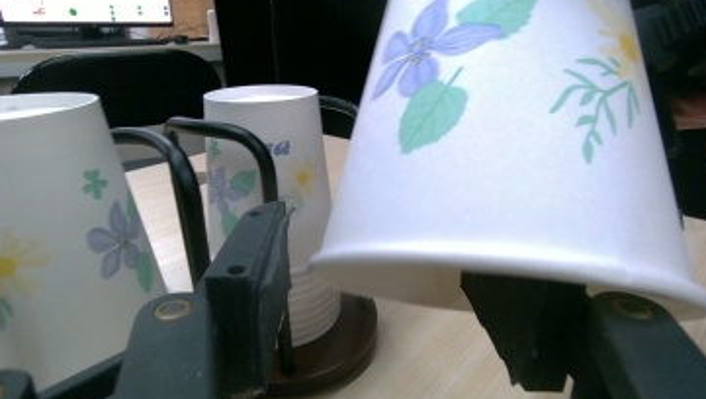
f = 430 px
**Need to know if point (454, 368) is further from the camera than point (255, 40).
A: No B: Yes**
A: No

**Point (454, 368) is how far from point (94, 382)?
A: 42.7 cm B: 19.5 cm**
B: 19.5 cm

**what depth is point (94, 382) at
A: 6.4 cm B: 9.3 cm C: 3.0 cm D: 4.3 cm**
A: 6.4 cm

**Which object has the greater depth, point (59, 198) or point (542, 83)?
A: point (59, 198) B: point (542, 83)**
A: point (59, 198)

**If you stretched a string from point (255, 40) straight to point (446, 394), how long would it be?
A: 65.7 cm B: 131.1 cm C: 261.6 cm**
B: 131.1 cm

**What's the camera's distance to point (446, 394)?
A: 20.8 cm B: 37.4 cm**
A: 20.8 cm

